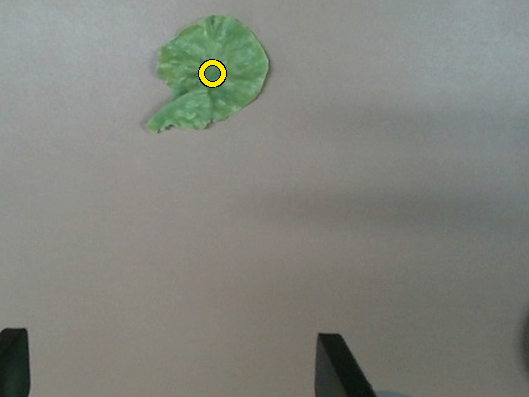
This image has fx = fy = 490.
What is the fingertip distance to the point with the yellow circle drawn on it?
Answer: 39.6 cm.
